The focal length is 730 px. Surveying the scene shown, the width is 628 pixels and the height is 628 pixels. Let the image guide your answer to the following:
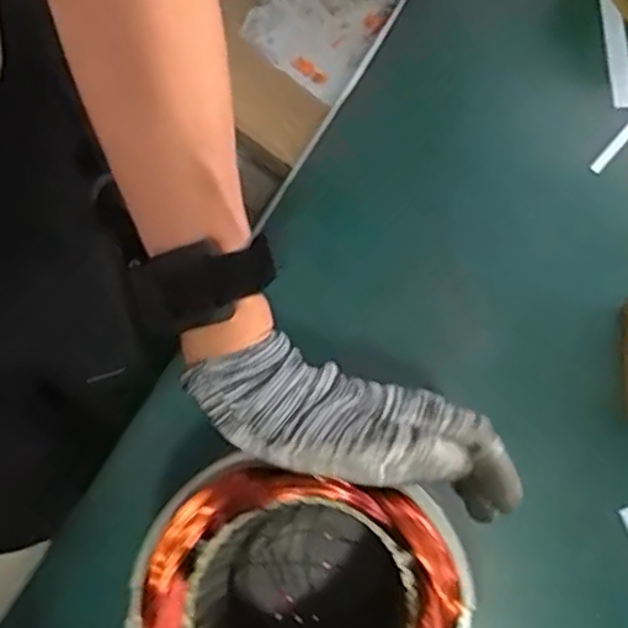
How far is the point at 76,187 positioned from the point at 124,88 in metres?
0.094

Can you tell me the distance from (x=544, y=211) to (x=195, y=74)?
317 millimetres

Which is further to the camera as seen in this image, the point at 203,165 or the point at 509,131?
the point at 509,131

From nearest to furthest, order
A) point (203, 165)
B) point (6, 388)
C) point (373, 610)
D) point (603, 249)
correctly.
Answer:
1. point (203, 165)
2. point (6, 388)
3. point (373, 610)
4. point (603, 249)

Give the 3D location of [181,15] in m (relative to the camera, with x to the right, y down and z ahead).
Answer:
(-0.054, -0.122, 0.302)

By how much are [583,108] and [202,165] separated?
1.172 ft

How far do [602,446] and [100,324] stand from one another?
13.22 inches

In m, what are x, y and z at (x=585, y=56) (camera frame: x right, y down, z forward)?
(0.210, -0.200, 0.556)

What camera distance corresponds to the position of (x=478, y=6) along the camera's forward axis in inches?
22.18

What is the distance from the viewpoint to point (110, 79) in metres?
0.315

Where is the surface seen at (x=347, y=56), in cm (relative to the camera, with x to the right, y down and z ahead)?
(5.4, -40.9, 116.0)

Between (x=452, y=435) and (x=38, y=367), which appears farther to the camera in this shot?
(x=38, y=367)

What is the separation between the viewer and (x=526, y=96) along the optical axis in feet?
1.825

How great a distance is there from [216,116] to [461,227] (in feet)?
0.872

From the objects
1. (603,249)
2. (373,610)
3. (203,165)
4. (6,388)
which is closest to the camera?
(203,165)

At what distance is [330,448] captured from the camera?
306 mm

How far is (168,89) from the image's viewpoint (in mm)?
306

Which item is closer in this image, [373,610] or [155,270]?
[155,270]

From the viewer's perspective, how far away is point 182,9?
0.302 meters

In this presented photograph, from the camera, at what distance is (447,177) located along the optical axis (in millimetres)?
546

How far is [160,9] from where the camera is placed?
0.297 m

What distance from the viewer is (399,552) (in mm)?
335

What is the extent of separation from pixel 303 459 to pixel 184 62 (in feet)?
0.570
